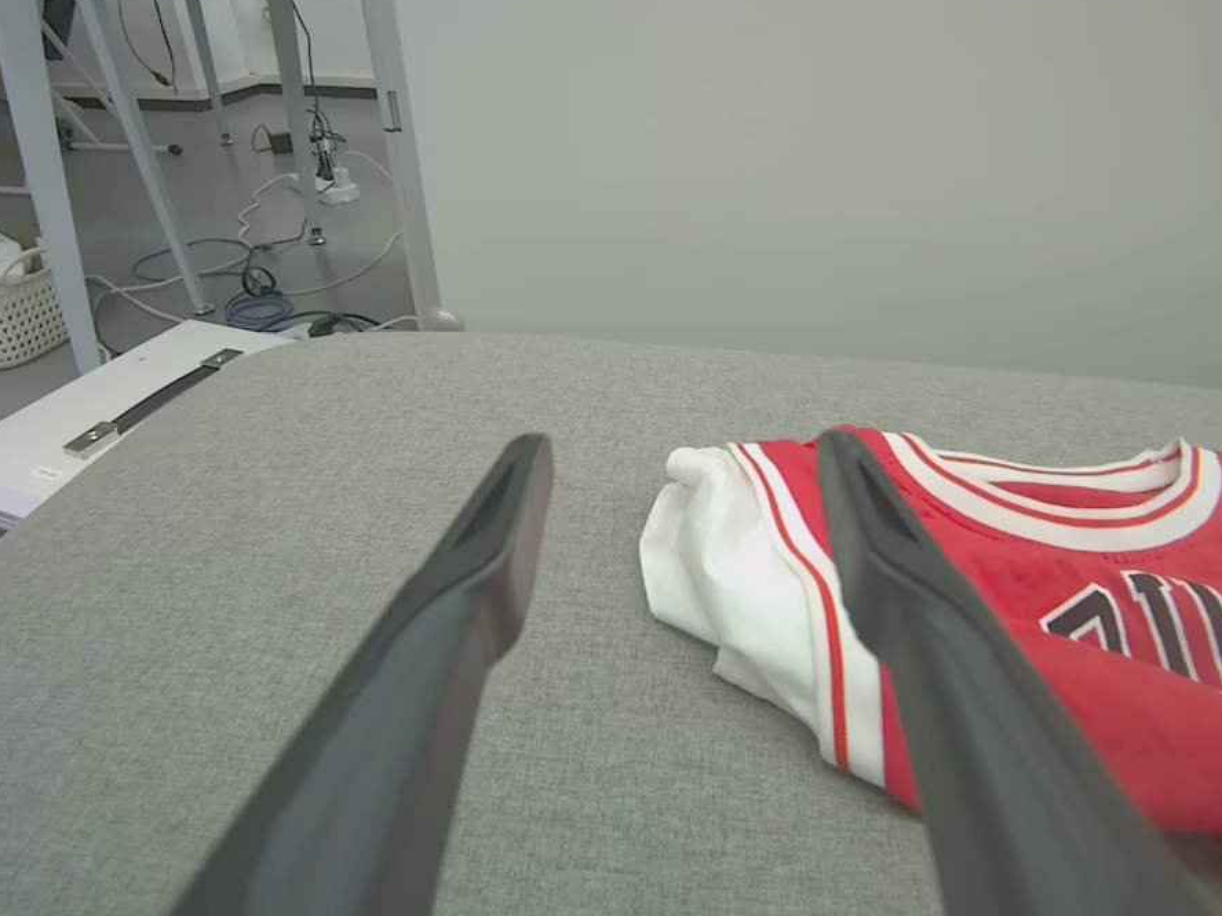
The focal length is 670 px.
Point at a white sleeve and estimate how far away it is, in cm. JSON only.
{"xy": [721, 580], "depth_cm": 21.3}
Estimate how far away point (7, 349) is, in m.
1.005
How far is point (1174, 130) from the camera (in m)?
0.520
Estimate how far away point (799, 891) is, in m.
0.171
